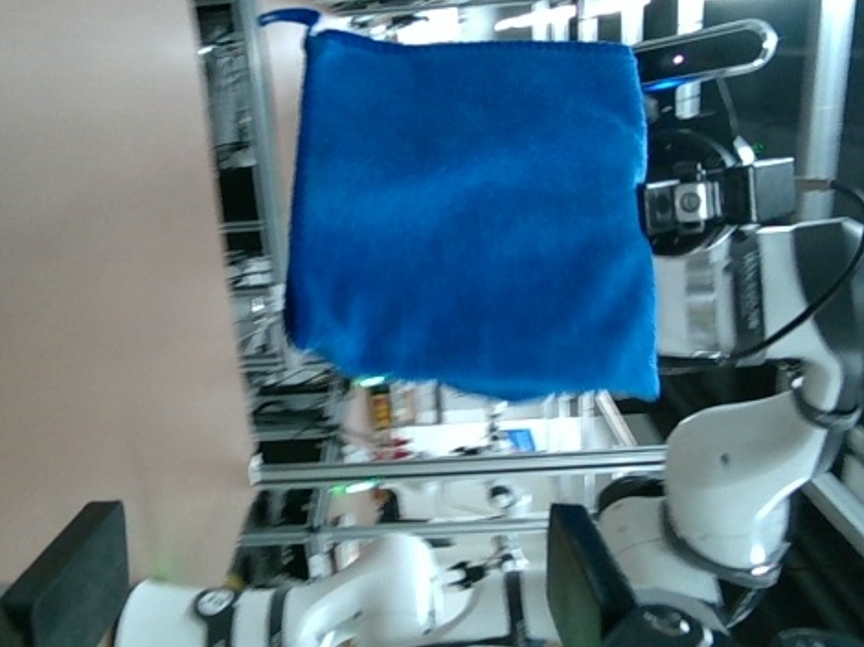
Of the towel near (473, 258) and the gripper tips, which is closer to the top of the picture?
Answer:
The towel near (473, 258) is closer to the top edge than the gripper tips.
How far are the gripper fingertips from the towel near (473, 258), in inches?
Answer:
5.9 inches from the fingertips.
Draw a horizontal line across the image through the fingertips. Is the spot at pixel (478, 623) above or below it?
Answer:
The spot at pixel (478, 623) appears below the fingertips in the image.
